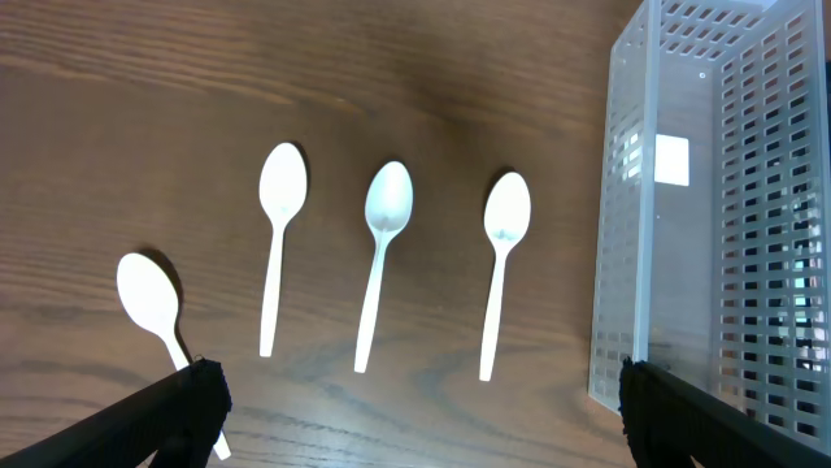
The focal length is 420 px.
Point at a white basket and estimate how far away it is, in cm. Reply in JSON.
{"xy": [710, 284], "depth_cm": 35.6}
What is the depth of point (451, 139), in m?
0.366
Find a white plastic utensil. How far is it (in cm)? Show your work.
Location: (387, 209)
Endpoints: (355, 370), (397, 162)
Size in the image = √((397 - 355)² + (370 - 162)²) = 212 px
Physical size ≈ 16.7 cm
Distance from the camera = focal length × physical size / size in the image = 420 × 16.7 / 212 = 33.1 cm
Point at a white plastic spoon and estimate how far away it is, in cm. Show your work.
Location: (509, 200)
Endpoints: (489, 379), (512, 171)
Size in the image = √((512 - 489)² + (379 - 171)²) = 209 px
Physical size ≈ 16.8 cm
Distance from the camera = focal length × physical size / size in the image = 420 × 16.8 / 209 = 33.8 cm
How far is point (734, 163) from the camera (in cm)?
35.7
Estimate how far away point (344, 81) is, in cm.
36.9
